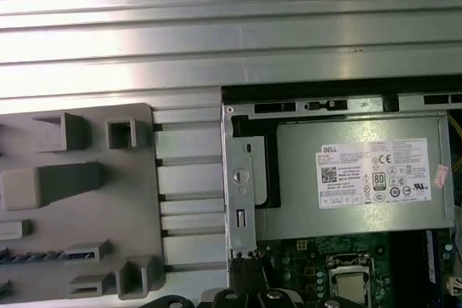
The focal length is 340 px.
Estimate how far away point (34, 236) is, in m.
0.367
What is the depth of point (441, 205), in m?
0.227
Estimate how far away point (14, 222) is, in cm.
35.6
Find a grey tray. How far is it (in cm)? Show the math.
Location: (65, 213)
Endpoints: (51, 111), (63, 298)
Apparent size = sqrt((63 - 51)^2 + (298 - 111)^2) = 187 px
Physical size: about 20.4 cm
Depth = focal length * physical size / apparent size = 340 * 20.4 / 187 = 37.1 cm
